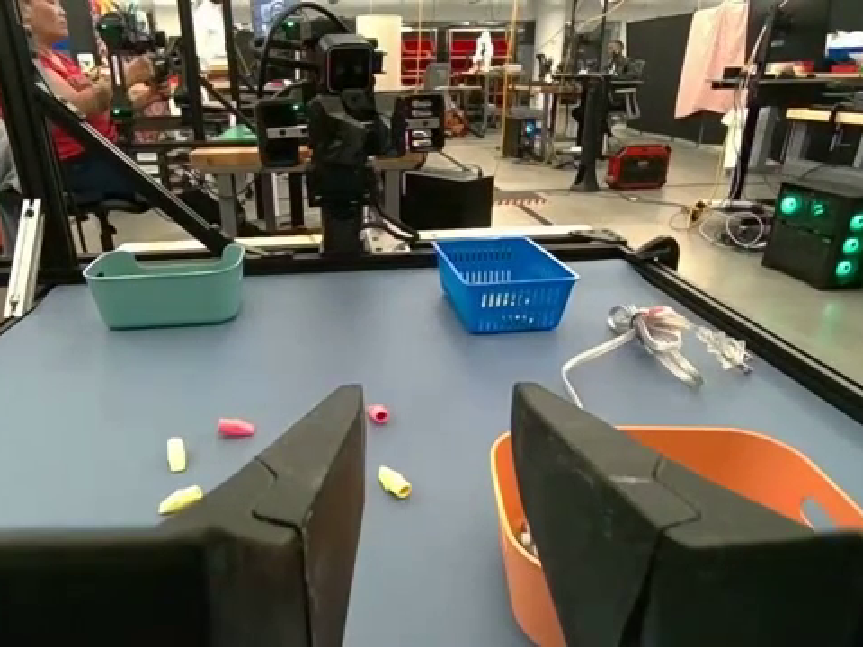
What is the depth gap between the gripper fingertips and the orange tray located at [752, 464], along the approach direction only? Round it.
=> The orange tray located at [752, 464] is 16 centimeters ahead.
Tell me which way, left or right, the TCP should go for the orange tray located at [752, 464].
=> Right.
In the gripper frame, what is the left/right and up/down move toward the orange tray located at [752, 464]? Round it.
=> The sideways and vertical offset from the gripper's axis to the orange tray located at [752, 464] is 18 centimeters right and 12 centimeters down.
